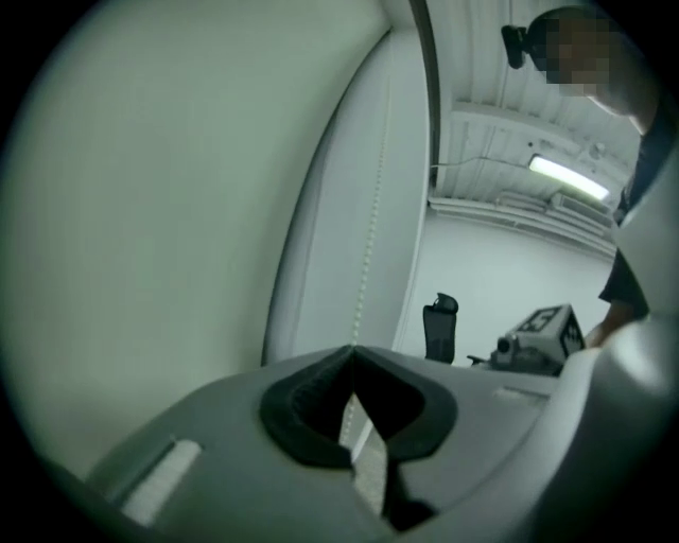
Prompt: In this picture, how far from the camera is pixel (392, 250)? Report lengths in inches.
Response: 6.5

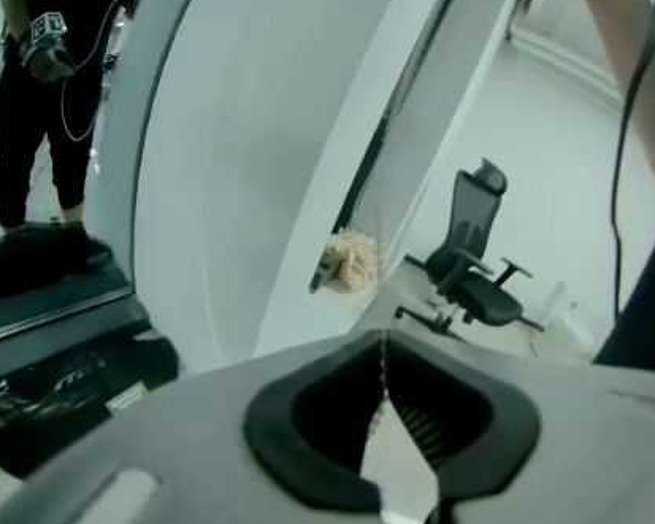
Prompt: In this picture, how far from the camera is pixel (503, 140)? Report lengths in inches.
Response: 64.2

